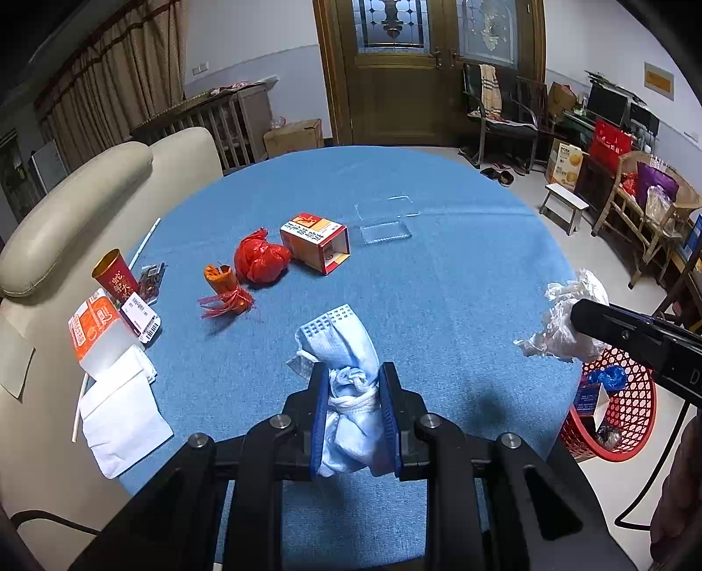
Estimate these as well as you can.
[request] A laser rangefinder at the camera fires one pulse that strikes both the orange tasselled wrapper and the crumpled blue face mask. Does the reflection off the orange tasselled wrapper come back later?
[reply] Yes
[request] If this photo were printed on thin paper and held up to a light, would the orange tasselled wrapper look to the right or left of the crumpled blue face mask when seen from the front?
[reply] Left
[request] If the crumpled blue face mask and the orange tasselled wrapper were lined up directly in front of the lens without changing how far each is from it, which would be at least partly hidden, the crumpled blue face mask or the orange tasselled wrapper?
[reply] The orange tasselled wrapper
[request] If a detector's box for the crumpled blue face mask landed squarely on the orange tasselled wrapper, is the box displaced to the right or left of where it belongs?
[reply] Left
